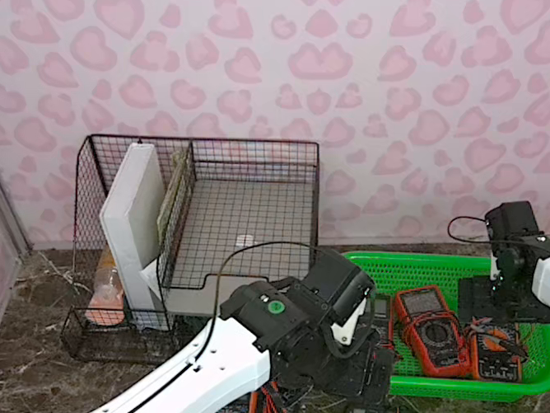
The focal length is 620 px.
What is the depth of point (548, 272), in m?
0.700
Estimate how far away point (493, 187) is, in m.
1.177
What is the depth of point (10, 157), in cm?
111.1
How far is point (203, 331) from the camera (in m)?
0.545
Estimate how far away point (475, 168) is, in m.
1.144
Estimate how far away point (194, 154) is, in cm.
107.4
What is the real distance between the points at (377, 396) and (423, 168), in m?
0.575
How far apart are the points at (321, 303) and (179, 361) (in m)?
0.161
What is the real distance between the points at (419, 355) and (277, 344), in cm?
53.6
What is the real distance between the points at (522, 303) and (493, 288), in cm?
4.8
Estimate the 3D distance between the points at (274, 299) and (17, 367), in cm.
67.4
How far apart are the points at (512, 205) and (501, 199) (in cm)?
40.7
